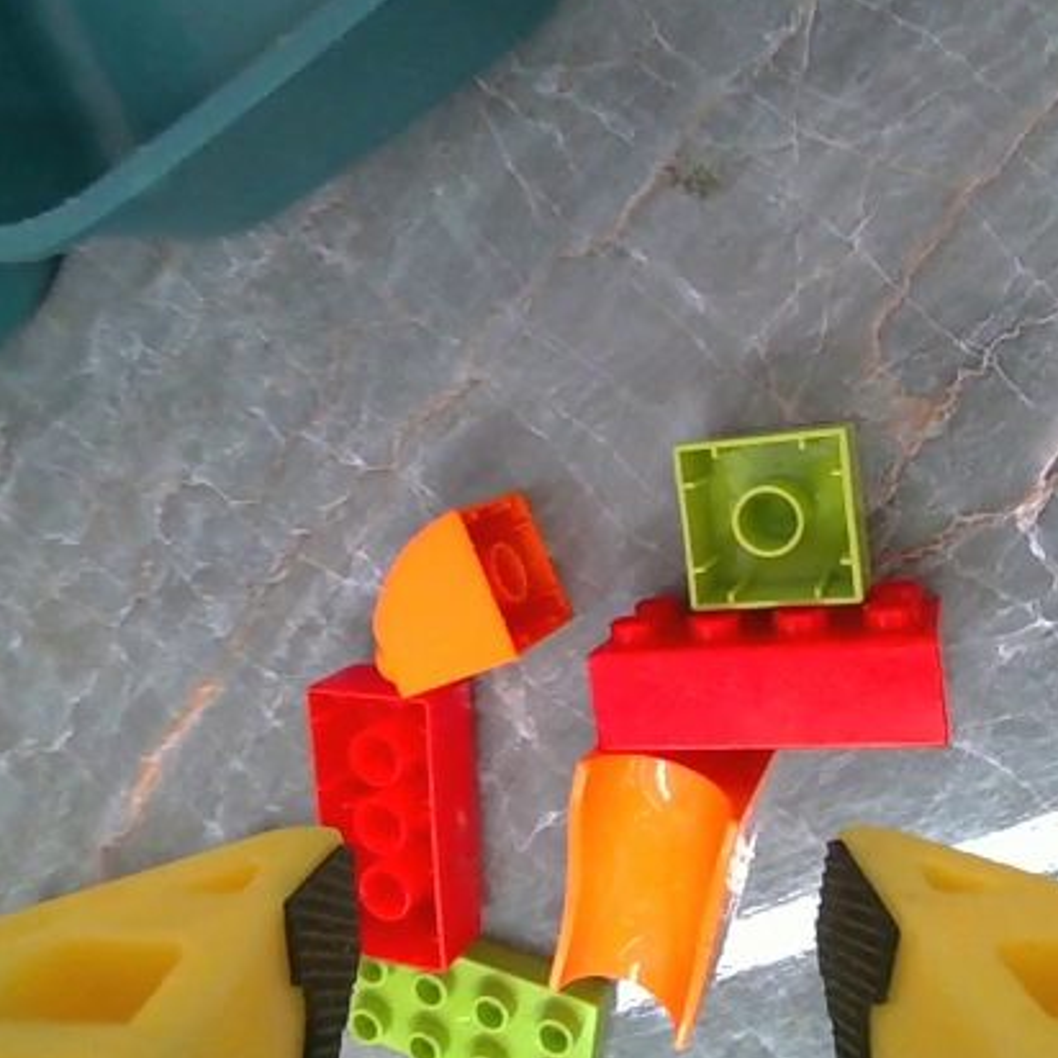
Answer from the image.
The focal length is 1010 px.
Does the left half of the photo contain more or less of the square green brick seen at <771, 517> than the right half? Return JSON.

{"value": "less"}

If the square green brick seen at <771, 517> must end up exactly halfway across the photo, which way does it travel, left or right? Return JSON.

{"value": "left"}

